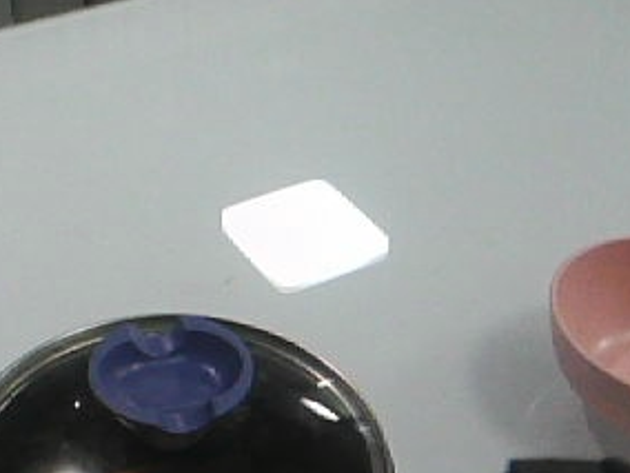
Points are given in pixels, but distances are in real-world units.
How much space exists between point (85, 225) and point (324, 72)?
269 millimetres

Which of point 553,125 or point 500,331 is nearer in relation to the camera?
point 500,331

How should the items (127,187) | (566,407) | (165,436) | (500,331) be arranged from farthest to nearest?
(127,187) > (500,331) > (566,407) > (165,436)

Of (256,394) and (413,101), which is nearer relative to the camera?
(256,394)

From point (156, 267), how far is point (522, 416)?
23.2 centimetres

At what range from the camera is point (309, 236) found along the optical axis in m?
0.70

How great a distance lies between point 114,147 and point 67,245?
0.12 m

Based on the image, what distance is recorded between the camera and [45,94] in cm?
83.1

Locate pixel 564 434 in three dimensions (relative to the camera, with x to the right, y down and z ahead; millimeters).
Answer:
(124, 100, 570)

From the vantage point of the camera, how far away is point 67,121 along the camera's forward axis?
2.625ft

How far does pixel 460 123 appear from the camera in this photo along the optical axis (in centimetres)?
82.4

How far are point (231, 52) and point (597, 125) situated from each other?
0.945 feet

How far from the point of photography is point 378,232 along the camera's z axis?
707 mm

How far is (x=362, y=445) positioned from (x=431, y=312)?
21.5 centimetres

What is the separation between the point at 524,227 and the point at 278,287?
17.0 cm

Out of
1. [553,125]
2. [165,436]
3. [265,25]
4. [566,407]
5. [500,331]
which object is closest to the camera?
[165,436]

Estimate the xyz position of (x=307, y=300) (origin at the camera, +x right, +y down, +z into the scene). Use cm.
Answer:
(-0.5, 3.8, 64.6)

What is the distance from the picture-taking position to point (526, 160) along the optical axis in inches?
30.94

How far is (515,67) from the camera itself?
0.90m

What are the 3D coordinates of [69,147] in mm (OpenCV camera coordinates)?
(-176, -65, 772)

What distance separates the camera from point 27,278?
647 mm

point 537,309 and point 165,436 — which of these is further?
point 537,309

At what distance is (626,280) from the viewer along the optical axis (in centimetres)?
60.5
